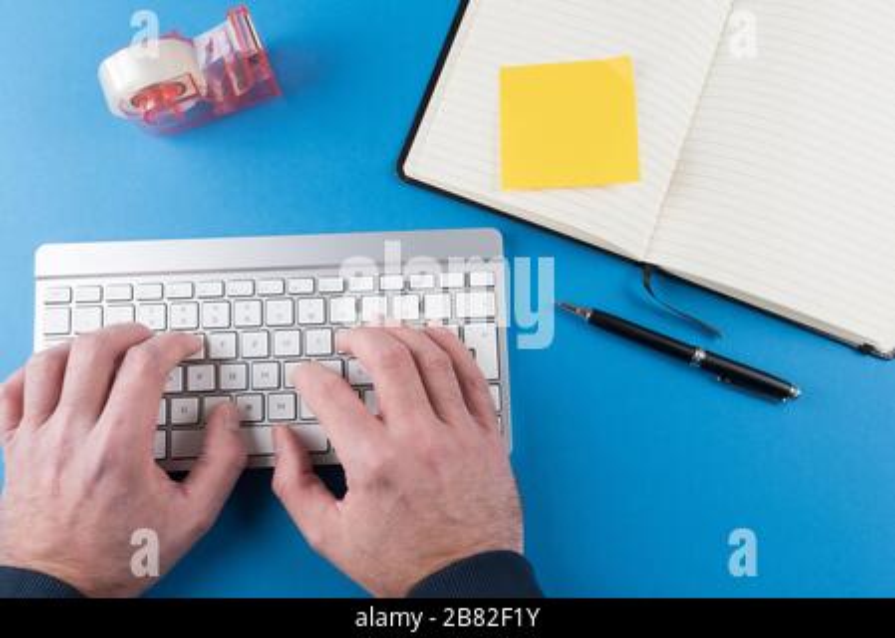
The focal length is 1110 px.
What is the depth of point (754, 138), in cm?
64.0
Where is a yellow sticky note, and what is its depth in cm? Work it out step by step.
Pixel: (569, 124)
Edge pixels: (501, 138), (636, 110)
Apparent size = sqrt((636 - 501)^2 + (138 - 110)^2) = 138 px
Physical size: about 8.0 cm
Distance = focal length * physical size / apparent size = 1110 * 8.0 / 138 = 64.3 cm
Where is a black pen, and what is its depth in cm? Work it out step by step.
Pixel: (690, 353)
Edge pixels: (561, 304), (798, 397)
Apparent size = sqrt((798 - 561)^2 + (397 - 304)^2) = 255 px
Physical size: about 14.6 cm
Distance = focal length * physical size / apparent size = 1110 * 14.6 / 255 = 63.6 cm
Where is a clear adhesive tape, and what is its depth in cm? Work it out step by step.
Pixel: (150, 72)
Edge pixels: (102, 86), (198, 60)
Apparent size = sqrt((198 - 102)^2 + (86 - 60)^2) = 99 px
Physical size: about 5.5 cm
Distance = focal length * physical size / apparent size = 1110 * 5.5 / 99 = 61.7 cm
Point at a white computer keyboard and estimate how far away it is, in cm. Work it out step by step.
Pixel: (274, 316)
Edge pixels: (38, 327), (505, 304)
Apparent size = sqrt((505 - 38)^2 + (327 - 304)^2) = 468 px
Physical size: about 26.2 cm
Distance = focal length * physical size / apparent size = 1110 * 26.2 / 468 = 62.1 cm
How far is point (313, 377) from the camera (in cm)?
59.3
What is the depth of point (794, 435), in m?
0.638
